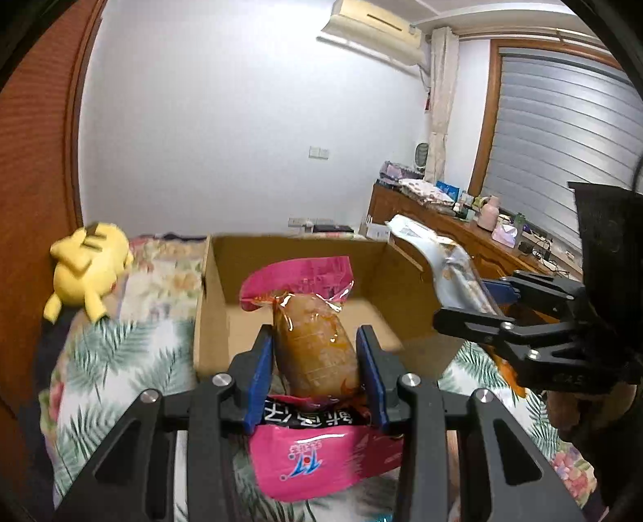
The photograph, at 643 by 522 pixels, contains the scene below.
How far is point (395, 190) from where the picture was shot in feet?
6.526

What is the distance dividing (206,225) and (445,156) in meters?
2.077

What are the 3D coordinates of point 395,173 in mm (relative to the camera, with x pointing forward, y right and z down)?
(1978, 629, -739)

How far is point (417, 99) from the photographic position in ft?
6.285

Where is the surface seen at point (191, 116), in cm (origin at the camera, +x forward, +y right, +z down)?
(136.8, -89.8, -101.6)

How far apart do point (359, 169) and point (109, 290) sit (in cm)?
202.6

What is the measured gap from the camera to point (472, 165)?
1.635m

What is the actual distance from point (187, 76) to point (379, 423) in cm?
198.1

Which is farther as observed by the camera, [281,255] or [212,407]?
[281,255]

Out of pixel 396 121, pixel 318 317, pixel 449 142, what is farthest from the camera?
pixel 396 121

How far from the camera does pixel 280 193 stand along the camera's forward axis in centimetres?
194.9

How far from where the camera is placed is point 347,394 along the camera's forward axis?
9.0 cm

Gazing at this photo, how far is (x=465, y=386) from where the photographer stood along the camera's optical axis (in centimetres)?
30.8

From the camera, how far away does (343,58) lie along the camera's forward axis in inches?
59.98

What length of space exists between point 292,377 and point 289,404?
1.2 cm

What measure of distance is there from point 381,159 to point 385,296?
78.69 inches

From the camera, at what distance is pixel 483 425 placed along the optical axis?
51 mm

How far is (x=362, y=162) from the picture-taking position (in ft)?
6.804

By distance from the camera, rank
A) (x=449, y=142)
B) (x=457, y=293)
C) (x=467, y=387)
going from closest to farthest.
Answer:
(x=457, y=293) → (x=467, y=387) → (x=449, y=142)

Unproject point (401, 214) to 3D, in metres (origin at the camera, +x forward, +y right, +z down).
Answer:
(1.915, 0.641, -0.370)

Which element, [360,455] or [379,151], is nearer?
[360,455]

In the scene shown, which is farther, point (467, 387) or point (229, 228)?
point (229, 228)

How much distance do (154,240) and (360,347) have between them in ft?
3.919
